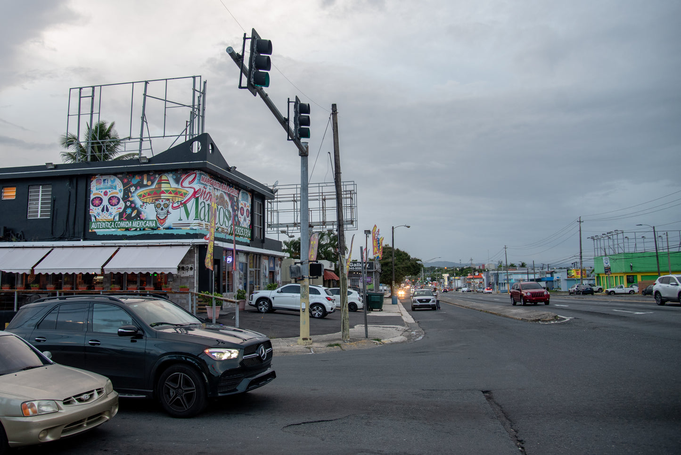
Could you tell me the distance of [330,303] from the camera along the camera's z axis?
25.2 meters

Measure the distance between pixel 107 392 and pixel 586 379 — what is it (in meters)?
7.47

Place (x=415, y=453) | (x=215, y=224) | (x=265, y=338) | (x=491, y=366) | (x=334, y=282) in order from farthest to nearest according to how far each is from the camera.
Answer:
(x=334, y=282) > (x=215, y=224) > (x=491, y=366) > (x=265, y=338) > (x=415, y=453)

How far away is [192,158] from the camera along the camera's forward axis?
907 inches

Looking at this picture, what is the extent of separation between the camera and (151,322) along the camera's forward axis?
6.93 m

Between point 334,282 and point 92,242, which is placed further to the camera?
point 334,282

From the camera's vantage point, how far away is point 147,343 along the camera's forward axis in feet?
21.7

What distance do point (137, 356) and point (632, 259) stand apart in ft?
273

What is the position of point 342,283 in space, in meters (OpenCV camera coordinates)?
(0.08, 1.78, 15.64)

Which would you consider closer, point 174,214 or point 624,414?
point 624,414

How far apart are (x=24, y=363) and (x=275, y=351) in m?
8.70

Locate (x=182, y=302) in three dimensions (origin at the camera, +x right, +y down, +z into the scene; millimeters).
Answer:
(-7092, 3377, 21922)

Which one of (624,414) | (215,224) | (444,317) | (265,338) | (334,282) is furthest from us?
(334,282)

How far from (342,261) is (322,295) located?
9.79m

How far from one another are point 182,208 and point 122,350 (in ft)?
56.8

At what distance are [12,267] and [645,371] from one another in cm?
2491

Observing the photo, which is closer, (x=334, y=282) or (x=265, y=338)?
(x=265, y=338)

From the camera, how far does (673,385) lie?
7707 millimetres

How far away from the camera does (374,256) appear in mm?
37500

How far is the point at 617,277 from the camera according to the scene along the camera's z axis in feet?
258

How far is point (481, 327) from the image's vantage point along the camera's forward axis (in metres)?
19.6

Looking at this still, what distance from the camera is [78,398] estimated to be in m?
5.13

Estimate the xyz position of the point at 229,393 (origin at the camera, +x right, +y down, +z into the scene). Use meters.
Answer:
(-1.45, 2.17, 6.39)
